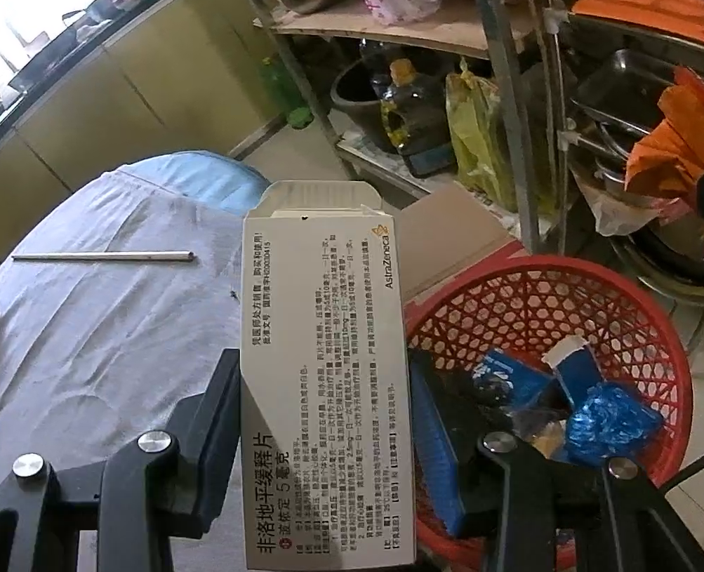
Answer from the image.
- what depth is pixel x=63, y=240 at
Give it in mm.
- The depth is 584 millimetres.
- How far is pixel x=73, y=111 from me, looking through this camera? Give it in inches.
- That's 45.9 inches.
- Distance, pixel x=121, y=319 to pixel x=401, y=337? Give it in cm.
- It's about 38.3 centimetres.
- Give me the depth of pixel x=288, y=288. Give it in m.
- It's roughly 0.116 metres from the lens.
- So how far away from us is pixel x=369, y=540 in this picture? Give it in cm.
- Its depth is about 9.7 centimetres.
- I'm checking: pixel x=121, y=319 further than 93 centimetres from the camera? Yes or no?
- No
